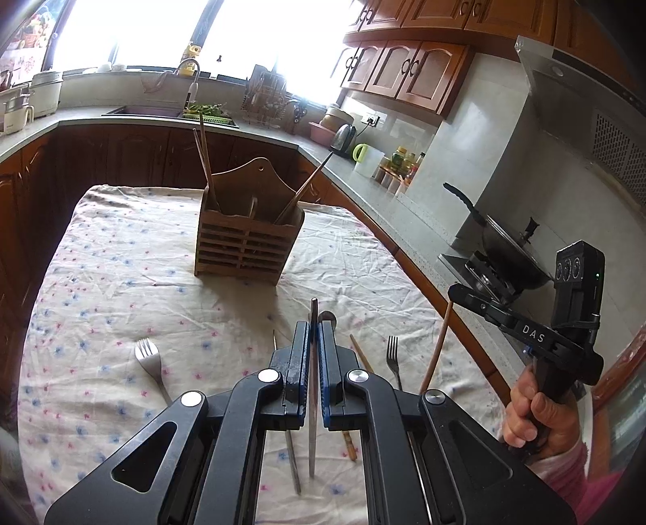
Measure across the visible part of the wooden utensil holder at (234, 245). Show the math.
Physical size ≈ 14.3 cm
Opposite edges: (197, 230), (291, 250)
Size in the image = √((291 − 197)² + (250 − 230)²) = 96 px
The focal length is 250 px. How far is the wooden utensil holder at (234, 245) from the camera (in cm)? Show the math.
Distance = focal length × physical size / size in the image = 250 × 14.3 / 96 = 37.2 cm
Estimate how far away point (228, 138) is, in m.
1.13
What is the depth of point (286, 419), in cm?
6.3
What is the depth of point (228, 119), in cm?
121.2
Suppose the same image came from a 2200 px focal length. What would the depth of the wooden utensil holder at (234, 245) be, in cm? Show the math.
Distance = focal length × physical size / size in the image = 2200 × 14.3 / 96 = 327.7 cm
